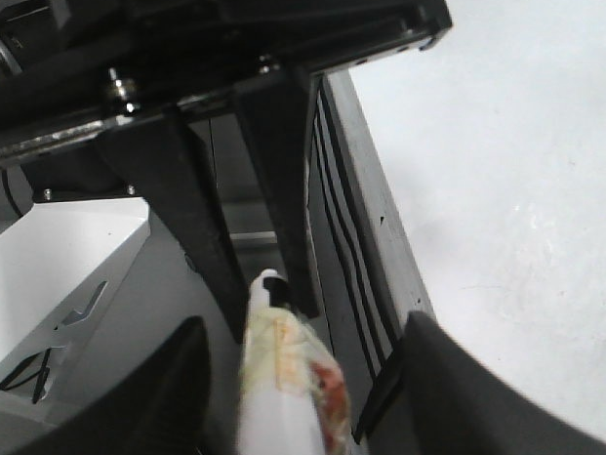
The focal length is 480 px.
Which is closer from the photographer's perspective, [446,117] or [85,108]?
[85,108]

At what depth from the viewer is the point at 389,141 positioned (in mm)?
332

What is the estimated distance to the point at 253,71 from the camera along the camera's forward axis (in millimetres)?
132

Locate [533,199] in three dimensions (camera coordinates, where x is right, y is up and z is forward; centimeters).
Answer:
(11.7, 1.4, 24.4)

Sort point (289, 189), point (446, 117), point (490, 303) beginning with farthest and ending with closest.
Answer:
point (446, 117)
point (490, 303)
point (289, 189)

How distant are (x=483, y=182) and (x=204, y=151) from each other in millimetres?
184

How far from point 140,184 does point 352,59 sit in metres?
0.067

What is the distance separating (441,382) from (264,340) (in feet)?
0.113

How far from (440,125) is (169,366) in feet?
0.858

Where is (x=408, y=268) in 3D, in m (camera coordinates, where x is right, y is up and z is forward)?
(0.062, -0.024, 0.279)

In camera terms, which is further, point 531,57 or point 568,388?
point 531,57

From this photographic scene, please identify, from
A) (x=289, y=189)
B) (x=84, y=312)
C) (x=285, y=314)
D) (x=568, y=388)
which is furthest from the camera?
(x=84, y=312)

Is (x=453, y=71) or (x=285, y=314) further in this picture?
(x=453, y=71)

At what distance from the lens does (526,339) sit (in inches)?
8.71

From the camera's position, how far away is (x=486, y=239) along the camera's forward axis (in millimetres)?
254

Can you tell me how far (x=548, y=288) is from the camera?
223 millimetres

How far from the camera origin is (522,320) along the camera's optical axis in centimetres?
22.6

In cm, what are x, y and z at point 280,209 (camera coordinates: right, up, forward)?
(-0.6, 0.5, 13.3)

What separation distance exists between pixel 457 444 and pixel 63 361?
0.407 m

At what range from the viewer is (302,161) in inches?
5.29

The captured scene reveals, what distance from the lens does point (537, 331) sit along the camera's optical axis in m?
0.220

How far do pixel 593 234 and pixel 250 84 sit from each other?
0.175 meters

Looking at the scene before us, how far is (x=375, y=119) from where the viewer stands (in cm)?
35.1
